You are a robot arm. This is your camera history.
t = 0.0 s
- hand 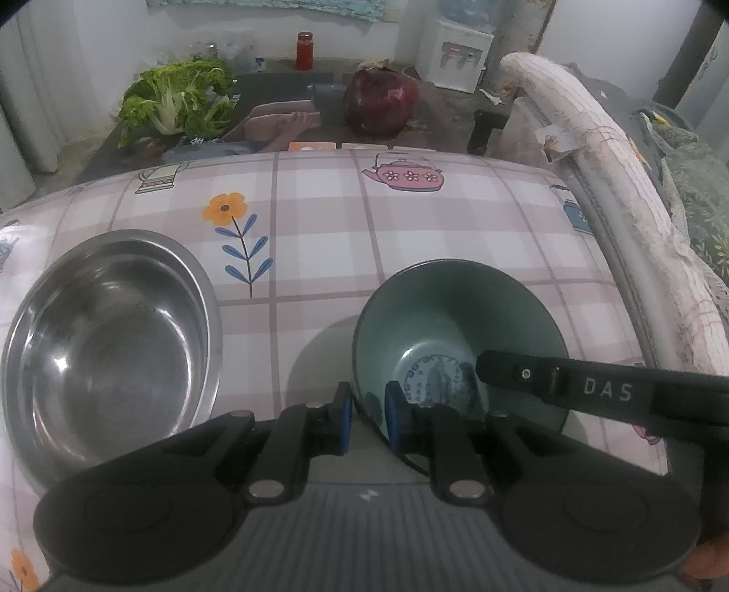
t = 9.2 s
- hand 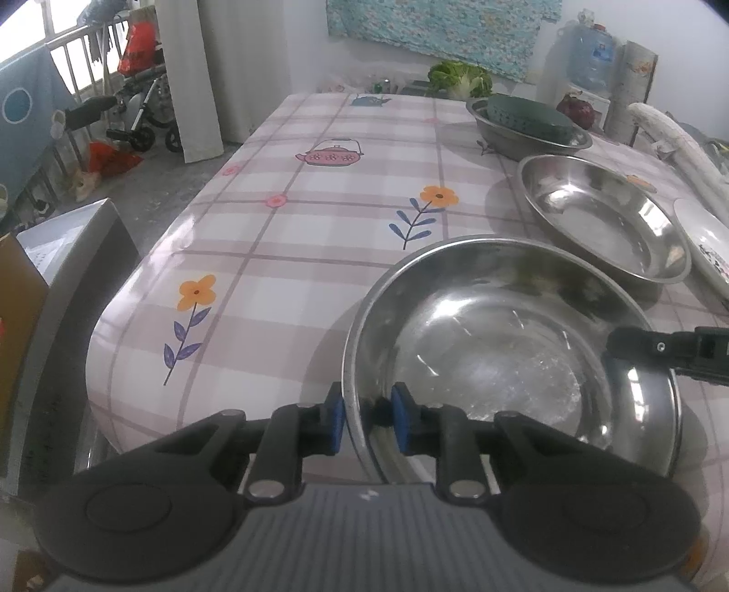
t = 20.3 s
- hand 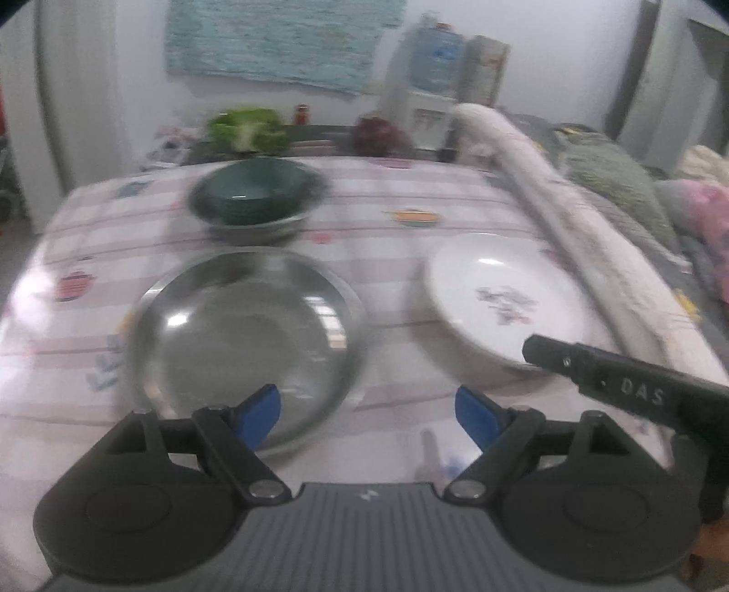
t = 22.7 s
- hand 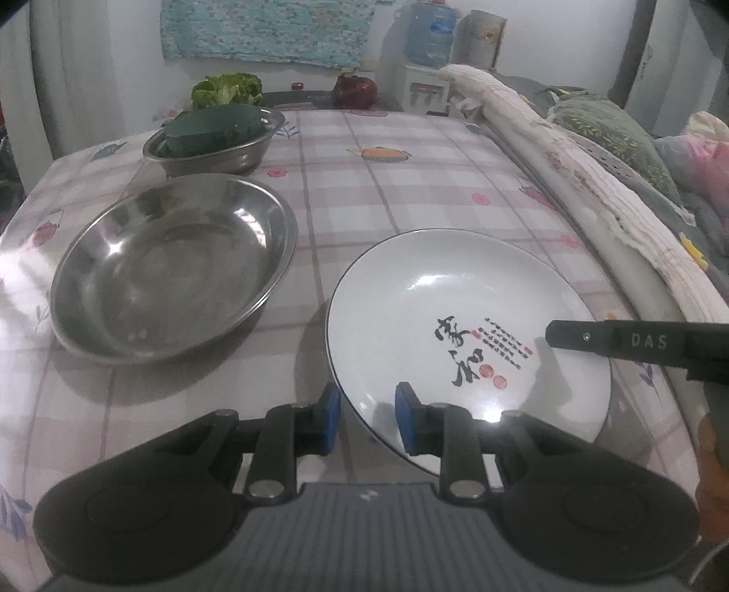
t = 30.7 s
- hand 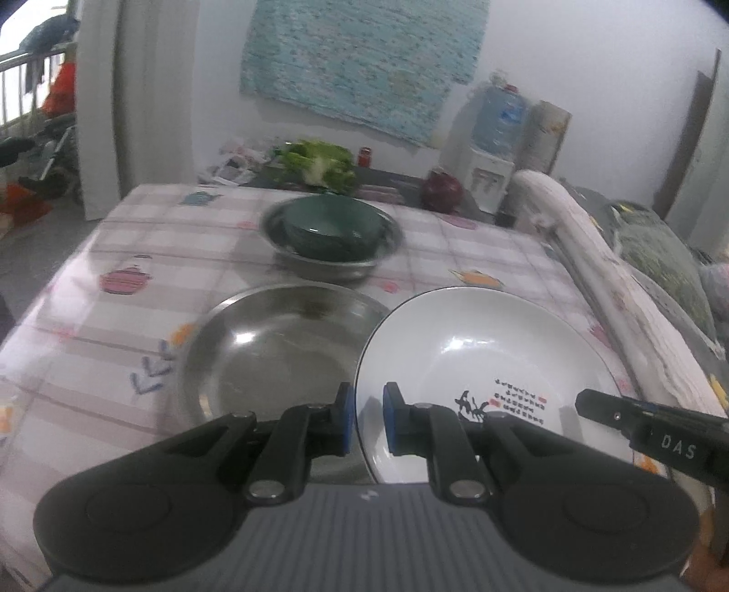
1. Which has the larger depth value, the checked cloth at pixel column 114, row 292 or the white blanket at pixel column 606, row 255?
The white blanket.
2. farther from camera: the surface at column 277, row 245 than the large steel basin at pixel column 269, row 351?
Yes.
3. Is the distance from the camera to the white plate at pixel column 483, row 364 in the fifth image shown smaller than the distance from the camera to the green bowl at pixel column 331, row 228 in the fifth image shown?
Yes.
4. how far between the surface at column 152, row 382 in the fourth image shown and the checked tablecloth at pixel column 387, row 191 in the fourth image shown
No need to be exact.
Approximately 279 mm.
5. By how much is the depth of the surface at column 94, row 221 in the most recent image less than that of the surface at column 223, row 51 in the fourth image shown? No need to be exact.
201 mm.
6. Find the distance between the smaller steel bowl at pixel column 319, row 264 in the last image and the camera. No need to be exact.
Approximately 335 mm.
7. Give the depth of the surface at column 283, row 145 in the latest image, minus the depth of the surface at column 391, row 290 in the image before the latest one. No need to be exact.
1660 mm.
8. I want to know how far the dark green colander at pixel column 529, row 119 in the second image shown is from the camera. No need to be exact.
Approximately 315 mm.
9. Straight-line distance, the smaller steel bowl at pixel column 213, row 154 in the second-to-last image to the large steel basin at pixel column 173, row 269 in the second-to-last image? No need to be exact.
Approximately 125 mm.
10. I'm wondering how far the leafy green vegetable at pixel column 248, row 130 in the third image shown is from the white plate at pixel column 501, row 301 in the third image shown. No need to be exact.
Approximately 590 mm.
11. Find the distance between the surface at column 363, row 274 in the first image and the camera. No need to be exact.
Approximately 235 mm.
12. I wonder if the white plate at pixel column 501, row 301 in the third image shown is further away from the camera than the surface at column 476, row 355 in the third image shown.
Yes.
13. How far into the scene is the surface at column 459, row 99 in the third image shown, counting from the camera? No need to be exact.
Approximately 1755 mm.
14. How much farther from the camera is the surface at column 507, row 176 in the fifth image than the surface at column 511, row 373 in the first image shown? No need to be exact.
1652 mm.
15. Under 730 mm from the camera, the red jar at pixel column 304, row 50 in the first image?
No.
